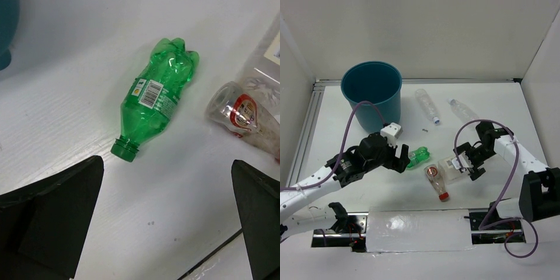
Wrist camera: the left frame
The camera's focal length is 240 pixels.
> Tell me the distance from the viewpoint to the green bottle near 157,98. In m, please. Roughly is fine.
0.27 m.
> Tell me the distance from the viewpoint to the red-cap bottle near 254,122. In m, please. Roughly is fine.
0.29 m.
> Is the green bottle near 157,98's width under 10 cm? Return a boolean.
True
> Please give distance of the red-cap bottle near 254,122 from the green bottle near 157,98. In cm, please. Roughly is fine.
12 cm.
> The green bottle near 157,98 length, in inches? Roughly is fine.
6 in.
